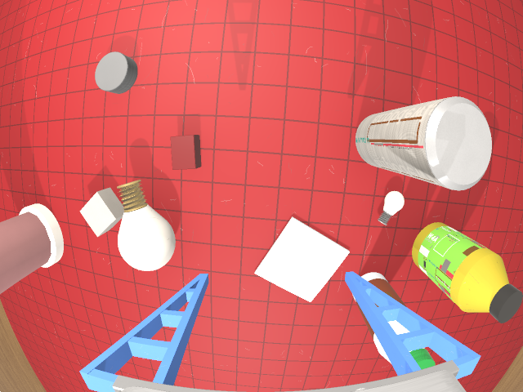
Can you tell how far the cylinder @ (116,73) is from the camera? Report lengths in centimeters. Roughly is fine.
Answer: 22 cm
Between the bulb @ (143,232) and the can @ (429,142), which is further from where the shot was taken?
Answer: The bulb
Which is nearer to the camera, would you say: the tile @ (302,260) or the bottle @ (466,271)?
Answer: The bottle
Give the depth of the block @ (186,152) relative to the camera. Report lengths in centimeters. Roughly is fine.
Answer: 23 cm
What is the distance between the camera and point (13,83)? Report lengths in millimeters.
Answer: 241 mm
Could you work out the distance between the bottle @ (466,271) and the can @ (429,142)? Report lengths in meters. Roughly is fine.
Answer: 0.14 m
